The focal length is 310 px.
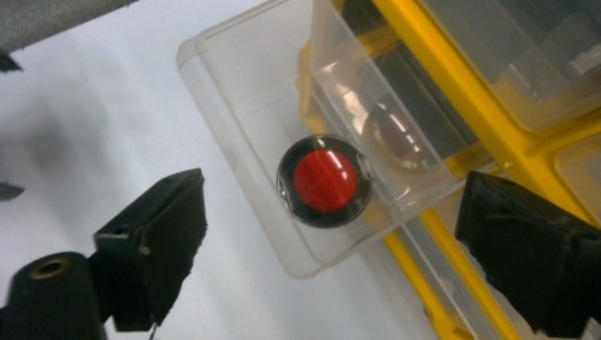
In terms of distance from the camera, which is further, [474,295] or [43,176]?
[43,176]

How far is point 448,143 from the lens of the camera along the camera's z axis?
233 mm

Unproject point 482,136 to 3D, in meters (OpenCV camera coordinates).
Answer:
(0.074, -0.013, 0.124)

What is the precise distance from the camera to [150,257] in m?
0.067

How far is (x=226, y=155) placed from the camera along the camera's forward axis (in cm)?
13.2

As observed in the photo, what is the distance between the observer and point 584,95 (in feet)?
0.302

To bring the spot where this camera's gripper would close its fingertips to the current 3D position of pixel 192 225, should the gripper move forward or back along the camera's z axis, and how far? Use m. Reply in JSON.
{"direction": "back", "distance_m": 0.027}

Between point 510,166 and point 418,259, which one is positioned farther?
point 418,259

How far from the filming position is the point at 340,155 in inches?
7.87

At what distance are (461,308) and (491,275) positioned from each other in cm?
15.8

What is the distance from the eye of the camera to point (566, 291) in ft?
0.198

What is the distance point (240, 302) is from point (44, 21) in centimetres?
128.1

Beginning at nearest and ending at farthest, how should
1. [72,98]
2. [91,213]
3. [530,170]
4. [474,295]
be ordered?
[530,170]
[474,295]
[91,213]
[72,98]

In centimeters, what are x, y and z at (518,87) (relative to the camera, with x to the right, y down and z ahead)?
(7.7, -2.9, 10.7)

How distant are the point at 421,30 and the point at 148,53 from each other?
335mm

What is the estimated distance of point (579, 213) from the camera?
0.355 feet

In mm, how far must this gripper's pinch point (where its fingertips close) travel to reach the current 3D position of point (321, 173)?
82

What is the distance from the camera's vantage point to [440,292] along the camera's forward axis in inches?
10.17

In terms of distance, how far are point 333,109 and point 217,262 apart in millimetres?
189

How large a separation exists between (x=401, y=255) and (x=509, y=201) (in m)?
0.230

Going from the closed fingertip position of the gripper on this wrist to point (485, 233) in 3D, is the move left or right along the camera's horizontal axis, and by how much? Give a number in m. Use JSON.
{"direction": "right", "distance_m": 0.040}

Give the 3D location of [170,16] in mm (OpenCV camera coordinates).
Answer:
(-157, -187, 373)

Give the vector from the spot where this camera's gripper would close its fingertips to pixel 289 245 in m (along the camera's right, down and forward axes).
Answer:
(-0.013, 0.023, 0.008)

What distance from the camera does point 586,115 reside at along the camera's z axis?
0.093m

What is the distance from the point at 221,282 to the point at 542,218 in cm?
28.4

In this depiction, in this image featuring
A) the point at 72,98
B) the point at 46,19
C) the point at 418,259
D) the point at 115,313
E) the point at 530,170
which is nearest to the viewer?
the point at 115,313
